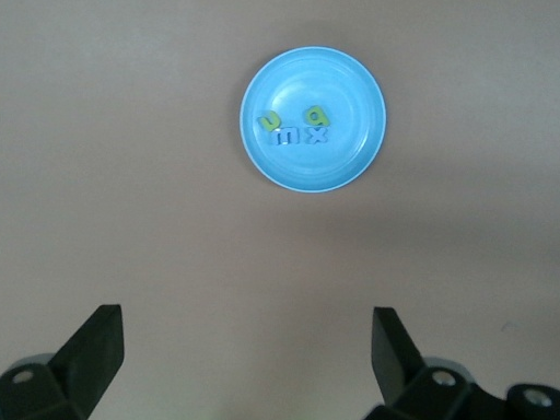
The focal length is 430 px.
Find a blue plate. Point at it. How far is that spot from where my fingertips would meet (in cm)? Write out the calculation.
Where the fingertips would meet: at (247, 331), depth ≈ 16.4 cm
Blue plate: at (312, 106), depth ≈ 59.7 cm
Ahead = object depth − fingertip depth = 59.7 − 16.4 = 43.3 cm
Right of the fingertips ≈ 6.5 cm
Down from the fingertips ≈ -15.3 cm
Distance = √(ahead² + right² + down²) = √(43.3² + 6.5² + (-15.3)²) = 46.4 cm
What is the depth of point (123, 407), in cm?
68.7
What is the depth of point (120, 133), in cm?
60.8
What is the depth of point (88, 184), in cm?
62.1
